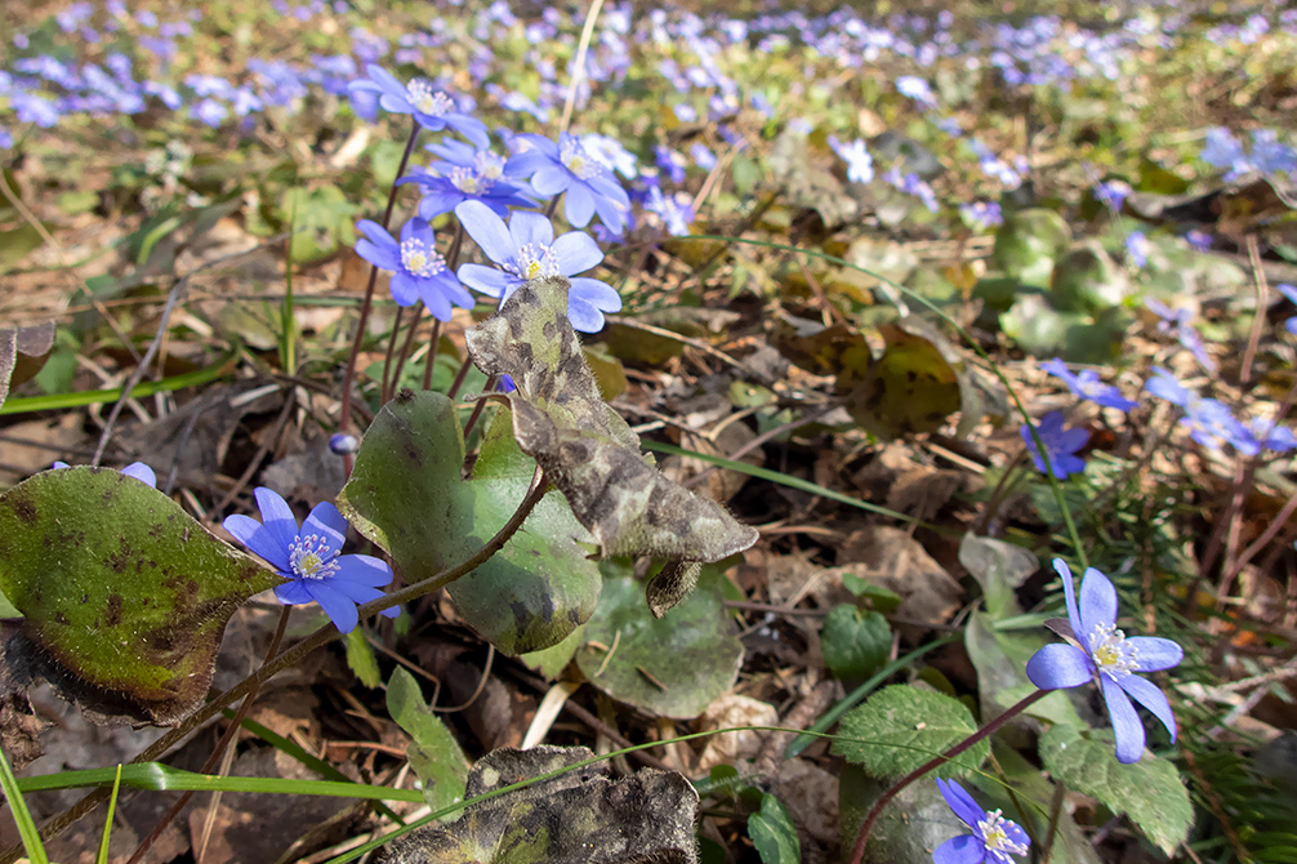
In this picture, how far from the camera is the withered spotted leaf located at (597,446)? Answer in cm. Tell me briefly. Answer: From the lens, the withered spotted leaf located at (597,446) is about 12.6 centimeters away.
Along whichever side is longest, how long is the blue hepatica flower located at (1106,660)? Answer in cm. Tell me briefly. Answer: Measured end to end, the blue hepatica flower located at (1106,660) is approximately 3.2 centimeters.
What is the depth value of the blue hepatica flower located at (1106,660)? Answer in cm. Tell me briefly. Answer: The blue hepatica flower located at (1106,660) lies at roughly 14.6 centimeters from the camera.
